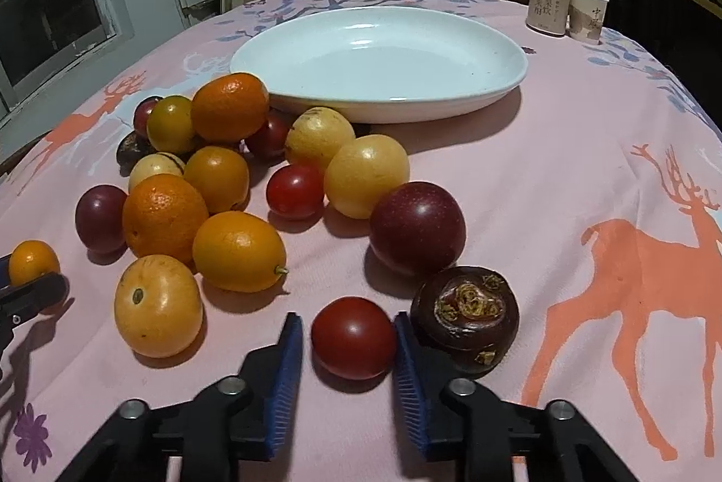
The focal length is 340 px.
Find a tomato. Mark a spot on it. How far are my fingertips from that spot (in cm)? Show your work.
Where the fingertips would meet: pixel (351, 331), depth ≈ 12.9 cm
Tomato: pixel (353, 339), depth ≈ 10.7 cm
Ahead = object depth − fingertip depth = 10.7 − 12.9 = -2.2 cm
Right of the fingertips ≈ 0.0 cm
Down from the fingertips ≈ -0.4 cm
Total distance = √(ahead² + right² + down²) = √((-2.2)² + 0.0² + (-0.4)²) = 2.2 cm
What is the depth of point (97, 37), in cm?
94.1
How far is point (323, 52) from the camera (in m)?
0.317
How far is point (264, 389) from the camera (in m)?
0.077
